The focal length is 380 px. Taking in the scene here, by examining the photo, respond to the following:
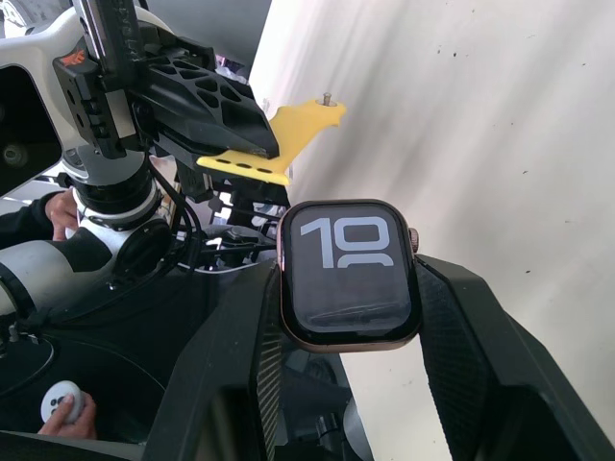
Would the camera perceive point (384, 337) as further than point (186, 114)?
No

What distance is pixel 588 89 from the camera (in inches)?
4.39

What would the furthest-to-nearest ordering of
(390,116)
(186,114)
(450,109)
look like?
(390,116) > (450,109) > (186,114)

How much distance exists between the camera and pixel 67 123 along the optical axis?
0.501ft

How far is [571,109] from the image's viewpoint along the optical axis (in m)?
0.12

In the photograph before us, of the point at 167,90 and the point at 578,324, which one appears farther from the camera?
the point at 167,90

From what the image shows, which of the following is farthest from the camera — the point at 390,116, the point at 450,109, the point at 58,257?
the point at 58,257

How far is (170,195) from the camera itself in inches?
13.56

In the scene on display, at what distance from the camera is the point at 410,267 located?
0.09 m

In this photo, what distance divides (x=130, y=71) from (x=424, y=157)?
0.13 metres

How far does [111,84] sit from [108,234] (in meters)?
0.23

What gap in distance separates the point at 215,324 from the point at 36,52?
139 mm

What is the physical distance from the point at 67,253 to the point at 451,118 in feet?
0.97

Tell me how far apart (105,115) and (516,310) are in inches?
6.25

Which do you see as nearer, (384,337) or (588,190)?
(384,337)

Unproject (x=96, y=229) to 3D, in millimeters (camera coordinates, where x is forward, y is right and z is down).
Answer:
(322, -185, -2)

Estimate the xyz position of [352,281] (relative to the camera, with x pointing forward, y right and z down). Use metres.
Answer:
(0.090, 0.010, 0.012)

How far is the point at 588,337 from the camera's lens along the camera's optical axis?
9.9 centimetres

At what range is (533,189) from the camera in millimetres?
121

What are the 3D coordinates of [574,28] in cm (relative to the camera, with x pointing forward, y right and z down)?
(11.9, 8.4, -6.5)

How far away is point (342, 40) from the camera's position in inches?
11.21

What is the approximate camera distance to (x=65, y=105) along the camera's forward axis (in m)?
0.15

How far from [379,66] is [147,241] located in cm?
24.4
